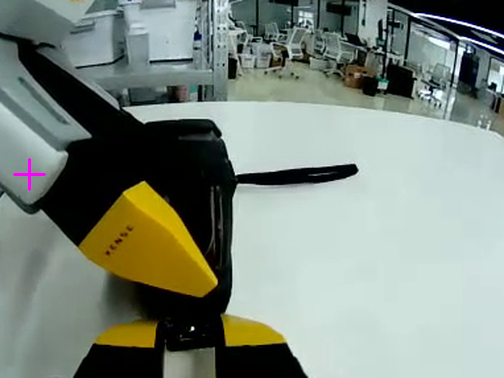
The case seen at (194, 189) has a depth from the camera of 0.111 m.
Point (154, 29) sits 0.876 m from the camera.
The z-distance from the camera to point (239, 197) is 0.235 m.
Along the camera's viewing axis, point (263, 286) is 0.163 m out.
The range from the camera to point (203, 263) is 0.099 m.
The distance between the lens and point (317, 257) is 0.187 m.
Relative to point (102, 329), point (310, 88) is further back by 3.940 m.
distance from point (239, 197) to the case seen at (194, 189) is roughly 0.125 m
